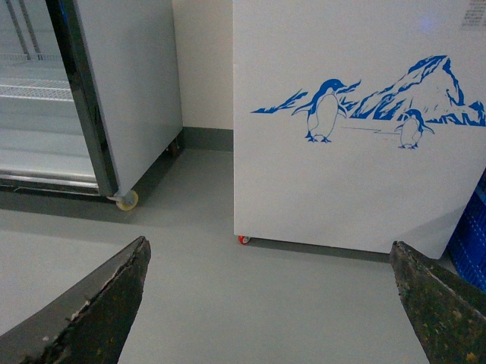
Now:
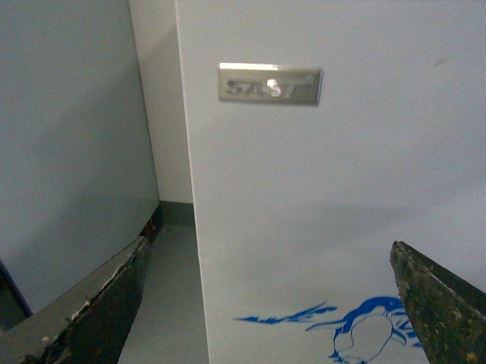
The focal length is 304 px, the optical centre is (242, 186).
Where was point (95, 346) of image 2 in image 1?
on the gripper
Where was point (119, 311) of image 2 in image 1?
on the gripper
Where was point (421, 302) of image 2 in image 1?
on the gripper
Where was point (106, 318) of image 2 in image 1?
on the gripper
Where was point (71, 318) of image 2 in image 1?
on the gripper
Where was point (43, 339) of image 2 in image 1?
on the gripper
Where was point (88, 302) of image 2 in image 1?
on the gripper
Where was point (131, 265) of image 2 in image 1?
on the gripper
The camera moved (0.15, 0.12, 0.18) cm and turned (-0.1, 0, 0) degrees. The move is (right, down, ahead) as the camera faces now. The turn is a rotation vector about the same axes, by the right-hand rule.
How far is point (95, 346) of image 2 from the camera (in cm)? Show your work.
In image 1: it moves with the camera, so can't triangulate
Estimated depth ≈ 7.1 cm
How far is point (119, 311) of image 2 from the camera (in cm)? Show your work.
In image 1: it moves with the camera, so can't triangulate
Estimated depth ≈ 8.1 cm
